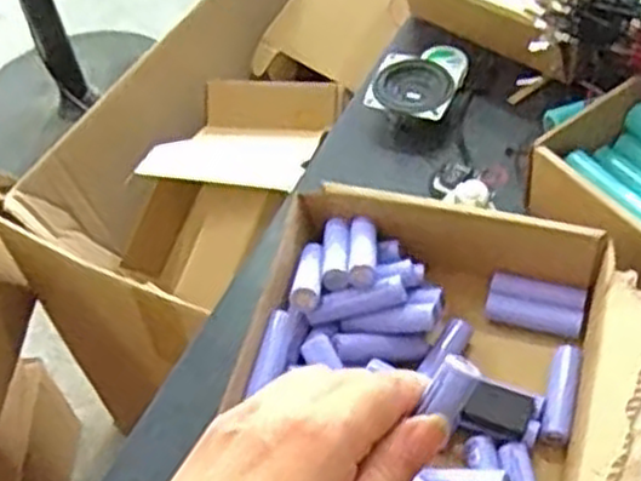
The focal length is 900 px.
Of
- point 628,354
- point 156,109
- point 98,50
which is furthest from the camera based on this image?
point 98,50

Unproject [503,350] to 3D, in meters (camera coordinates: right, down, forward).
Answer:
(0.097, 0.058, 0.470)

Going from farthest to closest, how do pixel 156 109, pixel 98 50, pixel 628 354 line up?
pixel 98 50
pixel 156 109
pixel 628 354

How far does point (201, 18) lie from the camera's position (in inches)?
46.42

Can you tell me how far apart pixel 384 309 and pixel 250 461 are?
0.574 feet

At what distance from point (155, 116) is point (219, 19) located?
15.5 centimetres

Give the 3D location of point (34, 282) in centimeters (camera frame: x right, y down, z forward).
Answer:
(-32.7, 5.0, 105.3)

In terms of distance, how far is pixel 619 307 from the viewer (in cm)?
40.7

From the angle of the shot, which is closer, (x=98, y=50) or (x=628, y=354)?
(x=628, y=354)

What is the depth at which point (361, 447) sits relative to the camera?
29.2 cm

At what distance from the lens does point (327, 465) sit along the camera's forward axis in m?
0.28

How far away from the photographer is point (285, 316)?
445mm

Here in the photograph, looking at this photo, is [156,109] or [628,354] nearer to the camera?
[628,354]

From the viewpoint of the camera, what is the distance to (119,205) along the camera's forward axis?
113.1 centimetres

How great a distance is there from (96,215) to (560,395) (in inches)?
31.39

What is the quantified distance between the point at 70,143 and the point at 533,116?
0.68 m

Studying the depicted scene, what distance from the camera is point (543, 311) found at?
1.539 ft

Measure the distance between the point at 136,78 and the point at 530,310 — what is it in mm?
773

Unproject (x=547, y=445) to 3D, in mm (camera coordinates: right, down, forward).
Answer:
(107, 97, 419)

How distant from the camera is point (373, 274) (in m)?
0.45

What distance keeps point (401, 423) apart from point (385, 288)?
14.6 centimetres

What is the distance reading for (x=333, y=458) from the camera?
281mm
